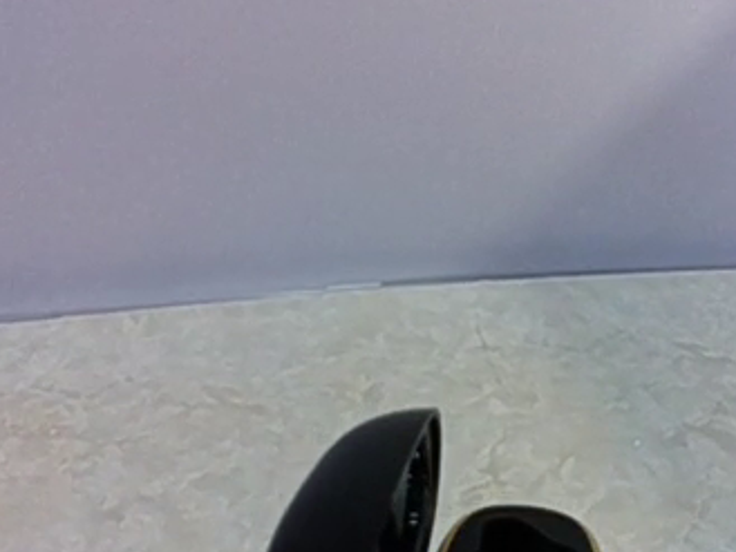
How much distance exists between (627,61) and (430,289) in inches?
9.36

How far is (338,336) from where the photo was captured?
0.540m

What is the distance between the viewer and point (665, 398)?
49.3 cm

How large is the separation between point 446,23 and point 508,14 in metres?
0.046

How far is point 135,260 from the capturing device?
56.9 centimetres

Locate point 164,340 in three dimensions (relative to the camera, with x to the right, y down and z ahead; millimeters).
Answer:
(-146, 43, 531)

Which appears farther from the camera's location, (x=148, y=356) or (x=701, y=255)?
(x=701, y=255)

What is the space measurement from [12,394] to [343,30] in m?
0.329

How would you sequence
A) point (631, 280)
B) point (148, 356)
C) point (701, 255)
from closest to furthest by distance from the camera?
point (148, 356) < point (631, 280) < point (701, 255)

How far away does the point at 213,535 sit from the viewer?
38.6 centimetres

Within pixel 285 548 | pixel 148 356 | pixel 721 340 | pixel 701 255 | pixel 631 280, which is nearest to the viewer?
pixel 285 548

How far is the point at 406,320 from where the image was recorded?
1.837 feet

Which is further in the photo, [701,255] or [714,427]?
[701,255]

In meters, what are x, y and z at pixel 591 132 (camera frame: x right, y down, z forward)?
(0.175, -0.117, 0.584)

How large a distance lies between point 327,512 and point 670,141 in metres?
0.595

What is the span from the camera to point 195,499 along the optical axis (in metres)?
0.406

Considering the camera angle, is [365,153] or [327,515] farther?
[365,153]

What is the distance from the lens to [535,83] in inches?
21.78

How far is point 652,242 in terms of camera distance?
0.652 m

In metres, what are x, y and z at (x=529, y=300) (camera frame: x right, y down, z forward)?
(0.127, 0.019, 0.590)

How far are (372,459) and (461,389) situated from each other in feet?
1.359

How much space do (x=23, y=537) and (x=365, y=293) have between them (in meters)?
0.313

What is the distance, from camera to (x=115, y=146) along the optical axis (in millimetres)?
520
